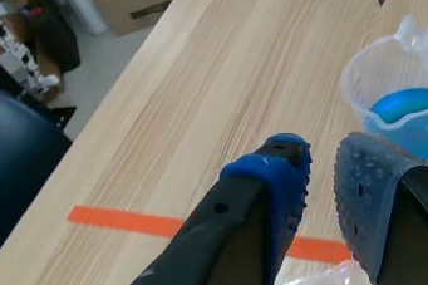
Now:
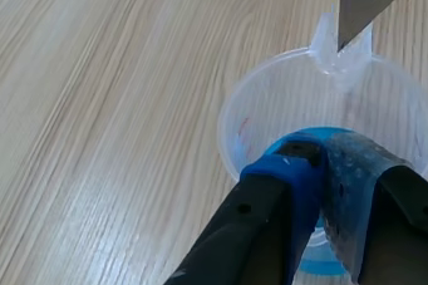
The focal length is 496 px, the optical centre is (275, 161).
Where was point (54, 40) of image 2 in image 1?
[240, 59]
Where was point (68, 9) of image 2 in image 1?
[247, 40]
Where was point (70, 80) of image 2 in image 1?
[251, 81]
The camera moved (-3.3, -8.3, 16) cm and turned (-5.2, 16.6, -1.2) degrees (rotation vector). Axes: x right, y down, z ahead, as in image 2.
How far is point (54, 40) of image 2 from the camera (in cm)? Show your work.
Same point in image 1: (240, 59)
Lens distortion: small
With the camera's turn undone = (240, 59) rotated by (5.2, -16.6, 1.2) degrees = (88, 0)
Parallax in y = 0 - 40 = -40 px
Pixels from centre = 0 - 161 = -161 px
Depth = (focal length * move down - pixels from centre * move ahead) / parallax = (496 * (-8.3) - (-161) * 16) / (-40) = (-4116.8 - (-2576)) / (-40) = -1540.8 / (-40) = 38.5 cm
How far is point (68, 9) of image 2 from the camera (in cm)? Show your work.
Same point in image 1: (247, 40)
Lens distortion: small
With the camera's turn undone = (247, 40) rotated by (5.2, -16.6, 1.2) degrees = (96, -21)
Parallax in y = -21 - 9 = -30 px
Pixels from centre = -21 - 161 = -182 px
Depth = (focal length * move down - pixels from centre * move ahead) / parallax = (496 * (-8.3) - (-182) * 16) / (-30) = (-4116.8 - (-2912)) / (-30) = -1204.8 / (-30) = 40.2 cm
